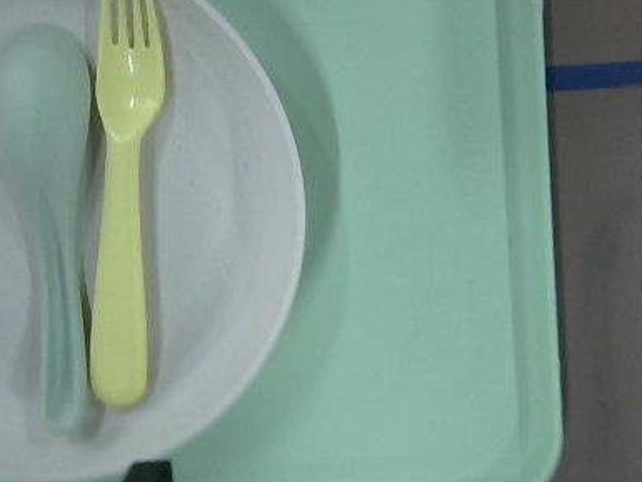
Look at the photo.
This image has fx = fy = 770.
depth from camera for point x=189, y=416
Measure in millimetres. approx. 316 mm
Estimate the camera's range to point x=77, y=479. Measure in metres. approx. 0.305 m
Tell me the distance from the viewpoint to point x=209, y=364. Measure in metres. approx. 0.316 m
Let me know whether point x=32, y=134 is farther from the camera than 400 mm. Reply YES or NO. NO
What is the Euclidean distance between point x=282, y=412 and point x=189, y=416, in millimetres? approx. 37 mm
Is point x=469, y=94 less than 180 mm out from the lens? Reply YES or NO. NO
